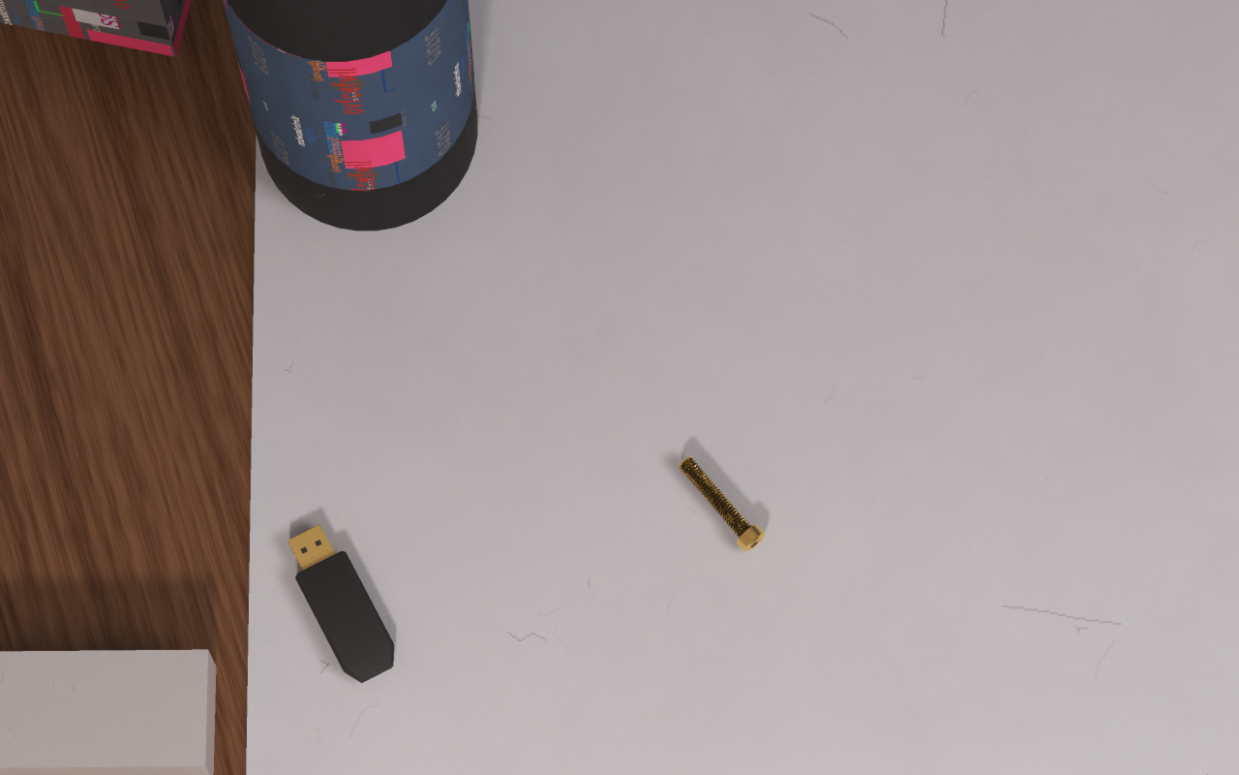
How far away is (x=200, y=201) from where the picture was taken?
119.2 cm

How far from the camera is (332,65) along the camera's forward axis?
3.436 ft

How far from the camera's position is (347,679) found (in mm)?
1141

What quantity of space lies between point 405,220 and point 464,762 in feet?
0.618

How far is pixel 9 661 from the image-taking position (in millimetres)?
1118

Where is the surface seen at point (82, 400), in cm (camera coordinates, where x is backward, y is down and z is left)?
(-117.0, 0.4, 18.1)

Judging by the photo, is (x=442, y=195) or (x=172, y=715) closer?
(x=172, y=715)

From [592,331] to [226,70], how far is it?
16.0cm

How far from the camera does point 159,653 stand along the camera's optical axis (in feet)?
3.670

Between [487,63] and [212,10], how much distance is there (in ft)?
0.323

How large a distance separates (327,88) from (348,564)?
0.170m

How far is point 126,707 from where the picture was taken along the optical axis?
1.113 m

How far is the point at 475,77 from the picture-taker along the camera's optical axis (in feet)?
3.953

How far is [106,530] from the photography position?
1.157 m

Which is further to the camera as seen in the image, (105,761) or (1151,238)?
(1151,238)

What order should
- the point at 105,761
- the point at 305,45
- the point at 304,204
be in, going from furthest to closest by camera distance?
the point at 304,204, the point at 105,761, the point at 305,45

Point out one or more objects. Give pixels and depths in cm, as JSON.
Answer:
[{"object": "USB stick", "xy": [342, 606], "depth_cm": 114.0}]

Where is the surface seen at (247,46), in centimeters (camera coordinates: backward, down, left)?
(-106.7, -10.5, 11.5)
